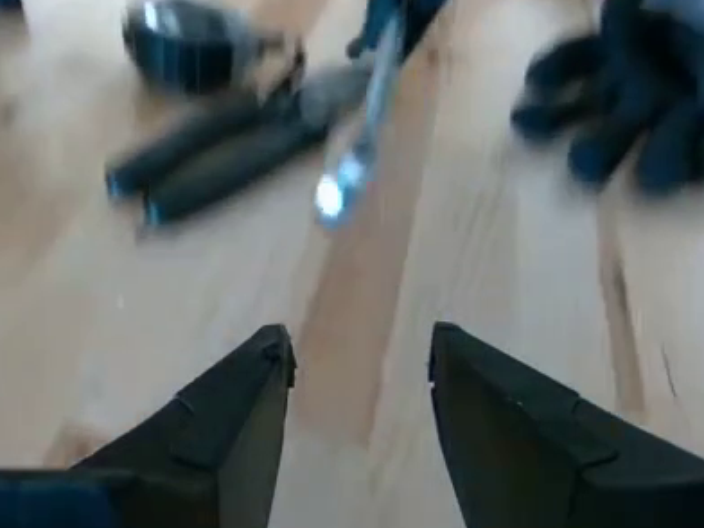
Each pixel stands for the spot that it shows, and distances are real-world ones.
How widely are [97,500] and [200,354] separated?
159mm

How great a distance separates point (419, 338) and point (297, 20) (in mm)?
258

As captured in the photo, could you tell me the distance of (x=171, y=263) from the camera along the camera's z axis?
0.705 feet

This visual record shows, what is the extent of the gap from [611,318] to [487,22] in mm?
262

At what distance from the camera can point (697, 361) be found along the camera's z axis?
21.6 centimetres

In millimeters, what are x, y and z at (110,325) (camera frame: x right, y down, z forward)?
(-82, 21, 191)

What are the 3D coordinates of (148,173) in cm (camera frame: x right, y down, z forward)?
(-8.5, -3.8, 23.6)

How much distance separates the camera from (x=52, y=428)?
0.538ft

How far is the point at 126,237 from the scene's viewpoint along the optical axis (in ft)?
0.72

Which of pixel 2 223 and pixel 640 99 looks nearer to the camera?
pixel 2 223

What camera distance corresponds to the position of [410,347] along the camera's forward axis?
0.665 ft

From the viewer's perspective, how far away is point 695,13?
36.9 cm

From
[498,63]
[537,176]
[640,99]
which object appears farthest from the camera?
[498,63]

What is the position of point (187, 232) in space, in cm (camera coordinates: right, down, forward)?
(-6.5, -1.3, 22.7)

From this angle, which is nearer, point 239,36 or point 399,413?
point 399,413

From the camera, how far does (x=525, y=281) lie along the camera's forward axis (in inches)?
9.18

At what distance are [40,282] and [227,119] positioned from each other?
11.3 cm

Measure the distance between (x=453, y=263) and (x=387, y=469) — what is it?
93 millimetres

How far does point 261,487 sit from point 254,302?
0.13 m

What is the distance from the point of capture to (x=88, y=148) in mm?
256

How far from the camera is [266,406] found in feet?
0.26

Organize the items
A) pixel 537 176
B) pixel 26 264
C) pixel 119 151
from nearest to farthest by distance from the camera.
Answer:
pixel 26 264 → pixel 119 151 → pixel 537 176

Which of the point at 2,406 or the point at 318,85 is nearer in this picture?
the point at 2,406
